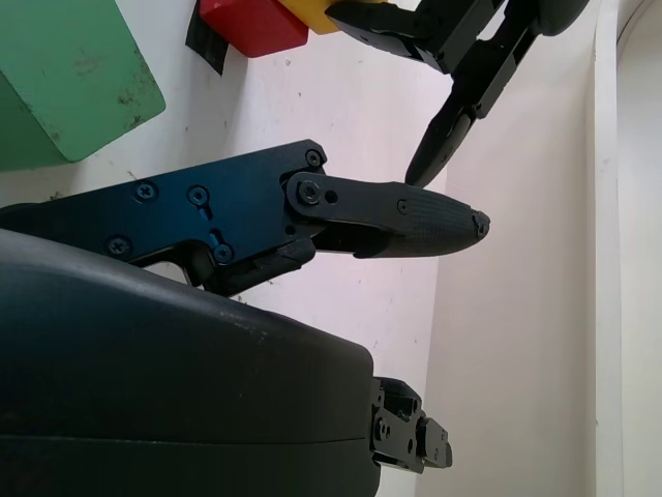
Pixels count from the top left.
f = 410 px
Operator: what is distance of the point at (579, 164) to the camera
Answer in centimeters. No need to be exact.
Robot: 87 cm
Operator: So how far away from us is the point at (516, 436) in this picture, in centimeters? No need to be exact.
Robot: 81 cm
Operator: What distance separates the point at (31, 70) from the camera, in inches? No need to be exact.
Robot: 4 in
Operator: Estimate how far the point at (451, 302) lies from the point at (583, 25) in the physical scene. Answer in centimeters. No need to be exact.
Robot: 70 cm
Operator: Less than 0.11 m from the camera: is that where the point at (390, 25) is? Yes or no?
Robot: no
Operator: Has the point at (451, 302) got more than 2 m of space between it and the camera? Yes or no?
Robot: no
